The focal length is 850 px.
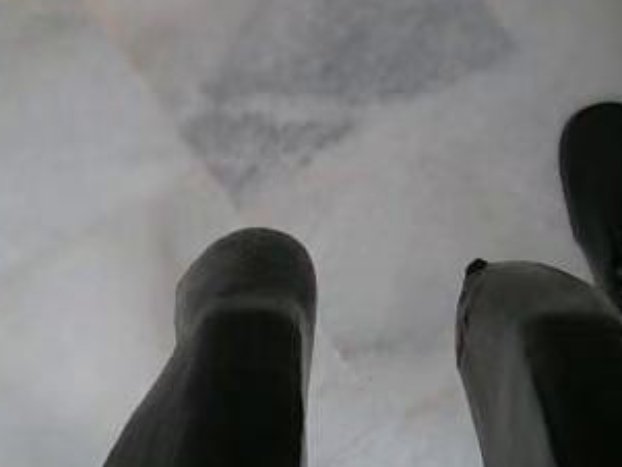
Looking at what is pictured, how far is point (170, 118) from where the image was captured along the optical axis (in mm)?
690

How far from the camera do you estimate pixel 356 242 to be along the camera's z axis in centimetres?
67.0

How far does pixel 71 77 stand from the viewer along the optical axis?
70.5 centimetres

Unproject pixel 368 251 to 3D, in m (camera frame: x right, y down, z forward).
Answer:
(0.046, 0.014, 0.669)

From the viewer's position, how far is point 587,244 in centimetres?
61.6

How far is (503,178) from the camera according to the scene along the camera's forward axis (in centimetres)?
64.4

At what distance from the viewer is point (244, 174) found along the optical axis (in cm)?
68.2

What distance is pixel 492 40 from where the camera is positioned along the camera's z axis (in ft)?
2.088

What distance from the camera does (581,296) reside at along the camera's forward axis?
0.272 ft

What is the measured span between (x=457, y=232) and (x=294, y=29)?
8.11 inches

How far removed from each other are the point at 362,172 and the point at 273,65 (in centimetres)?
11.2

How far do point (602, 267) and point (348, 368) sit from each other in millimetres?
212

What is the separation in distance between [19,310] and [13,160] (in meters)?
0.131

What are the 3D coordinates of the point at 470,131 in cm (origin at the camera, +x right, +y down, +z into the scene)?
(12.3, -7.9, 64.5)

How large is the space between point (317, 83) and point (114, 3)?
7.31 inches

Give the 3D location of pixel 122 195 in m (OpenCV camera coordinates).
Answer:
(-0.157, -0.032, 0.704)

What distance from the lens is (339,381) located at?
683 millimetres

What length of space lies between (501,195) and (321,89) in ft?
0.535
